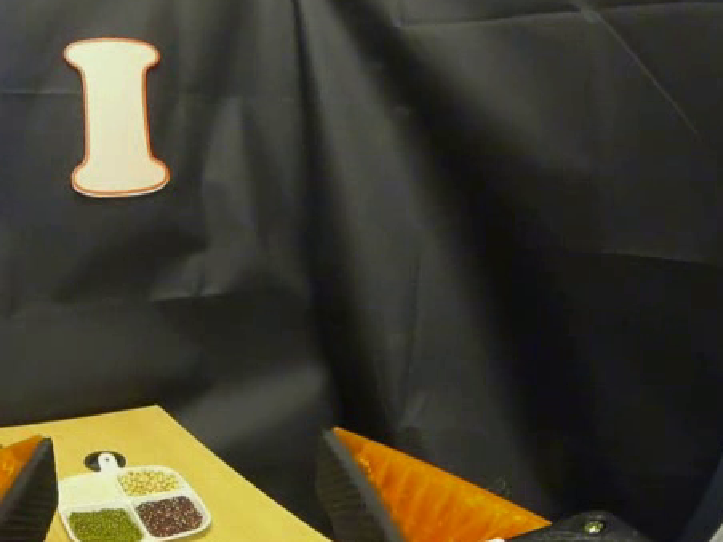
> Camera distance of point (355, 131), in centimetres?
82.3cm
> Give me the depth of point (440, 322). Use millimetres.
802mm
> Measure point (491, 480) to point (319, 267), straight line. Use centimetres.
51.5cm
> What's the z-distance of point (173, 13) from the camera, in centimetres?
76.0cm
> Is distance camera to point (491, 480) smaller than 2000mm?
yes
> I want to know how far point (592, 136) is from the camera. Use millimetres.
648mm
